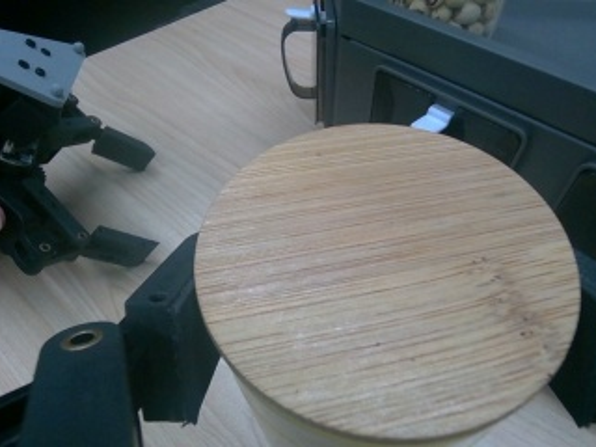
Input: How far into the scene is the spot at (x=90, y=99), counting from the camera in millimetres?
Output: 384 millimeters
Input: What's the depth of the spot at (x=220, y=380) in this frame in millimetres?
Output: 218 millimeters
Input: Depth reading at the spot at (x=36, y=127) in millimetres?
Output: 210 millimeters
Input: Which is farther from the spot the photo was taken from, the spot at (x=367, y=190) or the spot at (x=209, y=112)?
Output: the spot at (x=209, y=112)
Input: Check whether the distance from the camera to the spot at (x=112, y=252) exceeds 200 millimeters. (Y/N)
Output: Y
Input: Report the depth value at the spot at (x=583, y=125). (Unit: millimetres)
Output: 130 millimeters
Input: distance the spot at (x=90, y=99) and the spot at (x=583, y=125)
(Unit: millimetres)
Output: 390 millimeters
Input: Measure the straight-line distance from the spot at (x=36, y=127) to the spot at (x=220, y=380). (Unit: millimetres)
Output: 157 millimeters
